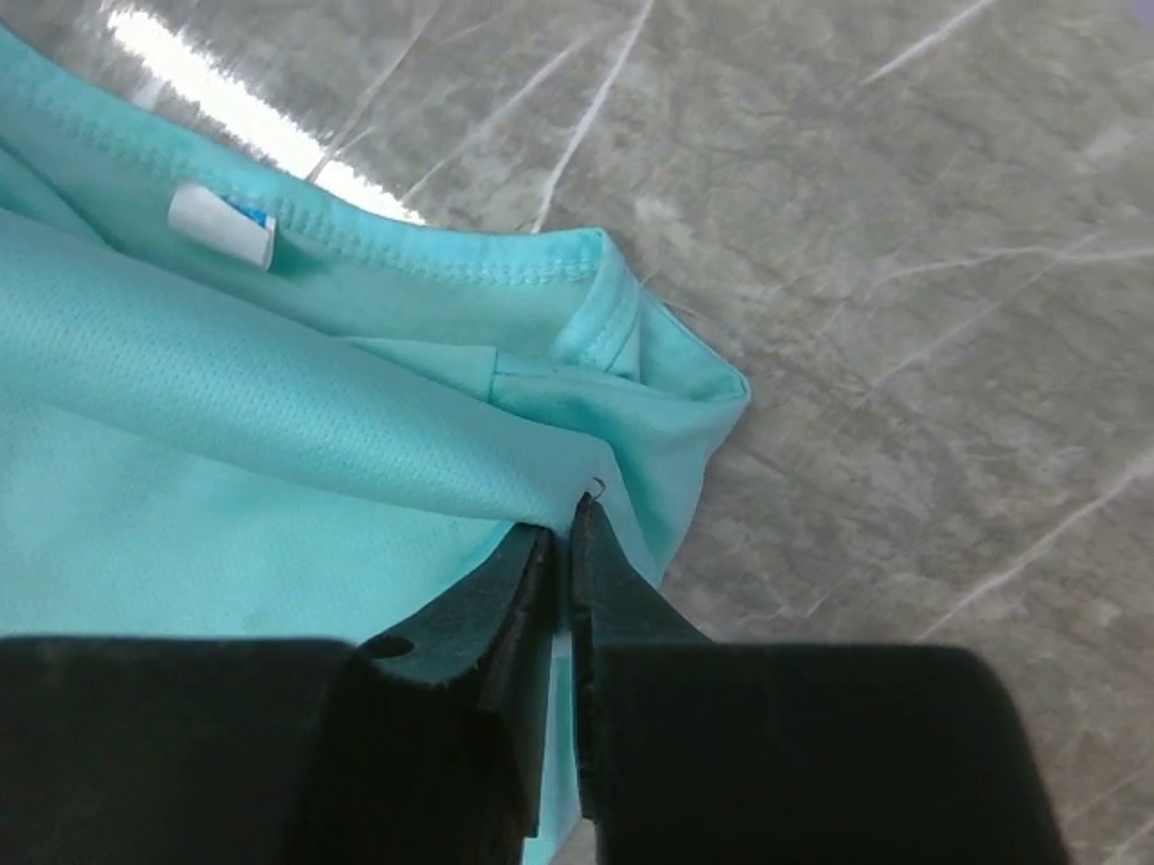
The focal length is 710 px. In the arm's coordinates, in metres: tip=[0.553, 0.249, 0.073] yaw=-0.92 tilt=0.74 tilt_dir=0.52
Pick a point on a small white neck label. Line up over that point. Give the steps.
Small white neck label: at (242, 233)
Going straight down, the gripper lands at: (552, 468)
Gap right in the image ≈ -0.075 m
Gap up in the image ≈ 0.062 m
Image right, in the arm's axes = (cos(yaw), sin(yaw)) = (cos(-0.92), sin(-0.92)) = (0.606, -0.796)
Image up, in the arm's axes = (-sin(yaw), cos(yaw)) = (0.796, 0.606)
Move = gap right · image right + gap up · image up = -0.075 · (0.606, -0.796) + 0.062 · (0.796, 0.606) = (0.004, 0.097) m
Target = tip + move = (0.553, 0.249) + (0.004, 0.097) = (0.557, 0.346) m
Distance to move = √(0.004² + 0.097²) = 0.097 m
Lined up before moving (within 0.02 m)? 0.097 ≥ 0.02, so no
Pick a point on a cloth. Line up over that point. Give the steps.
Cloth: at (246, 451)
Going straight down, the gripper lands at: (552, 468)
Gap right in the image ≈ -0.060 m
Gap up in the image ≈ 0.017 m
Image right, in the arm's axes = (cos(yaw), sin(yaw)) = (cos(-0.92), sin(-0.92)) = (0.606, -0.796)
Image up, in the arm's axes = (-sin(yaw), cos(yaw)) = (0.796, 0.606)
Move = gap right · image right + gap up · image up = -0.060 · (0.606, -0.796) + 0.017 · (0.796, 0.606) = (-0.023, 0.058) m
Target = tip + move = (0.553, 0.249) + (-0.023, 0.058) = (0.530, 0.307) m
Distance to move = √((-0.023)² + 0.058²) = 0.062 m
Lined up before moving (within 0.02 m)? 0.062 ≥ 0.02, so no
